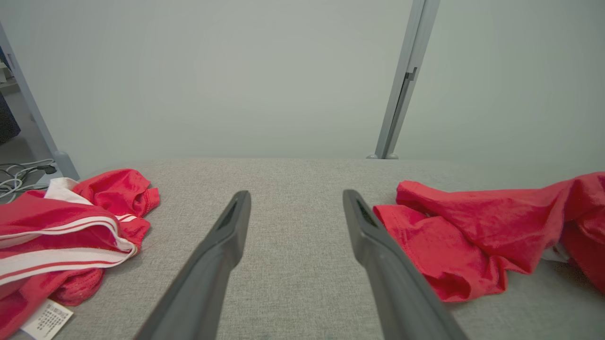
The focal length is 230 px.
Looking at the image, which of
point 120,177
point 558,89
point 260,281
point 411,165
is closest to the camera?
point 260,281

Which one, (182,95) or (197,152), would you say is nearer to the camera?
(182,95)

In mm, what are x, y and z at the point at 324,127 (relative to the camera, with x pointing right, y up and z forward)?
(63, 160, 684)

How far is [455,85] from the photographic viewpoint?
65.6 centimetres

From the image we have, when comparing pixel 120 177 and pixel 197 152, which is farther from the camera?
pixel 197 152

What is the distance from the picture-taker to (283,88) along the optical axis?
2.025ft

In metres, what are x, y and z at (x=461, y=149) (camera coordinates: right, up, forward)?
(0.535, 0.108, 0.772)

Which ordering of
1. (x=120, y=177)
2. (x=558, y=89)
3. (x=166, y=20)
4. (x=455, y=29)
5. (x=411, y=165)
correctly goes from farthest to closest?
(x=558, y=89) → (x=455, y=29) → (x=166, y=20) → (x=411, y=165) → (x=120, y=177)

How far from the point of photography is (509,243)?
0.677 feet

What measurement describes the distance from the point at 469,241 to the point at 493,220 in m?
0.030

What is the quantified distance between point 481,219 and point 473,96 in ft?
2.053

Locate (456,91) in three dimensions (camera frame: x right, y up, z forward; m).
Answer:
(0.450, 0.265, 0.665)

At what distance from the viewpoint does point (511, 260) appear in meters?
0.207

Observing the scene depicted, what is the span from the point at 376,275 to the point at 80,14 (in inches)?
31.06

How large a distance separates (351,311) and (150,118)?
69.9cm

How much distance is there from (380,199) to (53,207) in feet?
1.156

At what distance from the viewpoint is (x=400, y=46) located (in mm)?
586

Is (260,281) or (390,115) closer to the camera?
(260,281)

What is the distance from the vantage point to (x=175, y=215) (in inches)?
10.56

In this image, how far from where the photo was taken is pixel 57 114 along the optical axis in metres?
0.593

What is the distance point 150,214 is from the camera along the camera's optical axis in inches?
10.52

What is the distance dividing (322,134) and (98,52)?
0.605 m

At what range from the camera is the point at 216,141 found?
2.229 ft
